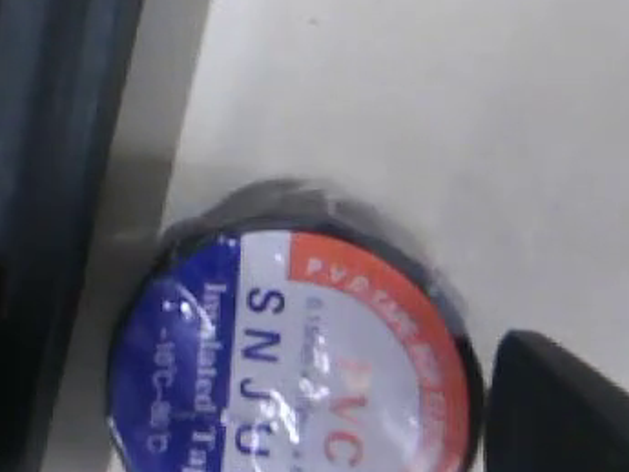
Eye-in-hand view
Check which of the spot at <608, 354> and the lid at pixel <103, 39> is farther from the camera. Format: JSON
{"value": "spot at <608, 354>"}
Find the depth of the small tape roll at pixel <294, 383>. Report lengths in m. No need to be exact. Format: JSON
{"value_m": 0.12}
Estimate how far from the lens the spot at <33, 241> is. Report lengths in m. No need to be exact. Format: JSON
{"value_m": 0.11}
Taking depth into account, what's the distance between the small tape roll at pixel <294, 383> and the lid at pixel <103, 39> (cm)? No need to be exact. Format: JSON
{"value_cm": 5}
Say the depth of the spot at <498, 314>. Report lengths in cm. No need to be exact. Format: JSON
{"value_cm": 13}
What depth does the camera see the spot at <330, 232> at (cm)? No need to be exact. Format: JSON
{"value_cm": 11}
